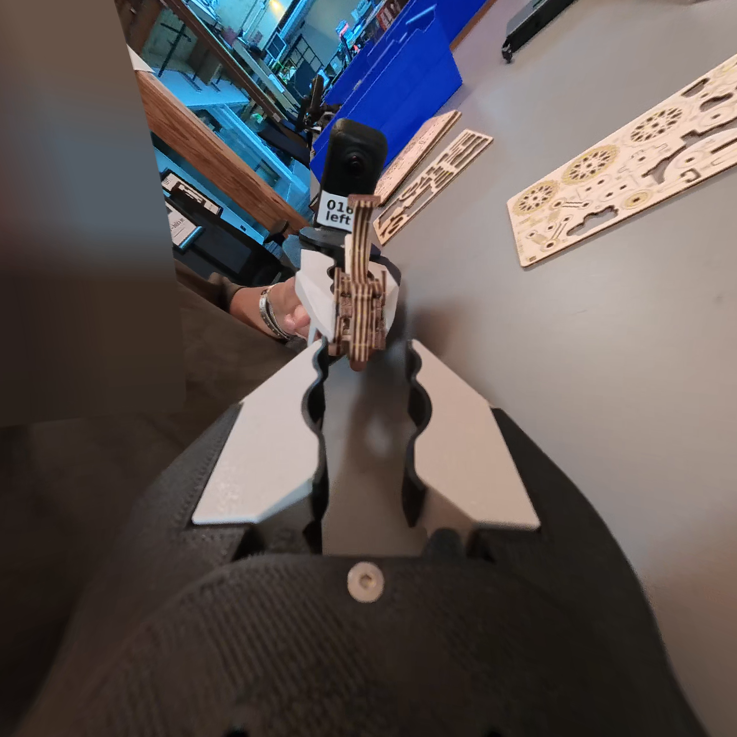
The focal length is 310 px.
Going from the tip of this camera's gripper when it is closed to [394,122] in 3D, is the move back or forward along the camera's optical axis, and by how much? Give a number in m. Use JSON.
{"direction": "forward", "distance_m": 0.376}

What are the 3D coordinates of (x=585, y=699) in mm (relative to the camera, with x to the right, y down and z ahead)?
(27, 42, 39)

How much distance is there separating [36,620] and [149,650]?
17.9cm

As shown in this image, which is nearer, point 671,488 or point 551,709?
point 551,709

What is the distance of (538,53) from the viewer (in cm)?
37.3

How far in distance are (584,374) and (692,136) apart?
16.2 centimetres

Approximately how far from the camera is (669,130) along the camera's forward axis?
0.192 metres

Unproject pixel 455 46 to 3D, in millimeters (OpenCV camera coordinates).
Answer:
(189, -696, 668)

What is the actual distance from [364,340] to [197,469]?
0.346 feet

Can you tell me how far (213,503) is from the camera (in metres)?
0.065

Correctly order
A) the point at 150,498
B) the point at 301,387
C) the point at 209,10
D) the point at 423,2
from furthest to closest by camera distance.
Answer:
the point at 209,10
the point at 423,2
the point at 301,387
the point at 150,498

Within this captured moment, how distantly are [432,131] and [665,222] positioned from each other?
0.424 meters

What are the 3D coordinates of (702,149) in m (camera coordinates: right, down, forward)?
(0.185, -0.121, 0.171)

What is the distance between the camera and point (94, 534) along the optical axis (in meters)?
0.171

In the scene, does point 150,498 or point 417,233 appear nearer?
point 150,498

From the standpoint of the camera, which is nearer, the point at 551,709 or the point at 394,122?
the point at 551,709

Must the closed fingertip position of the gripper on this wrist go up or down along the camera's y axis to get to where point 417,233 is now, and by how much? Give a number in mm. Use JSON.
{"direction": "up", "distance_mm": 142}

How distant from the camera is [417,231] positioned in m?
0.362

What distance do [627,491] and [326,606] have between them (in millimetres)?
135

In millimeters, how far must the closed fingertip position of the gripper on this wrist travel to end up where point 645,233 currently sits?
166

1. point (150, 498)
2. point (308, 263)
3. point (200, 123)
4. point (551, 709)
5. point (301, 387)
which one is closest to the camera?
point (551, 709)

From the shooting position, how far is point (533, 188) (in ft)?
0.830

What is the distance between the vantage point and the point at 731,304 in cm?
13.0

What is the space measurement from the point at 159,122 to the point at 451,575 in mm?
2209

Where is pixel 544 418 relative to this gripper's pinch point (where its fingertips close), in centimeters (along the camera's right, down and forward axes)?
(9.1, 4.1, 0.7)

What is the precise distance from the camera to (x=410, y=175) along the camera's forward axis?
47.0 cm

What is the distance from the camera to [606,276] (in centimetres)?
17.5
